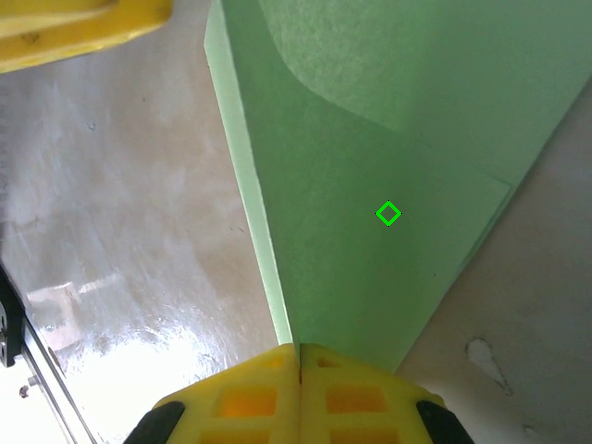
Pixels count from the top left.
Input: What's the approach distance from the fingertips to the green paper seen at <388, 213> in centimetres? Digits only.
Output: 0.6
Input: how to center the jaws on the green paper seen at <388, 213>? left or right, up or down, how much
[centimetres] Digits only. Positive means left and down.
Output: (-2.0, -3.9)
